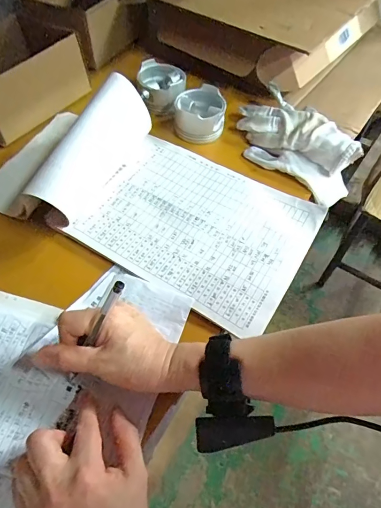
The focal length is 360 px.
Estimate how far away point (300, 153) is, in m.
0.519
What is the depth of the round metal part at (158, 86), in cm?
59.1
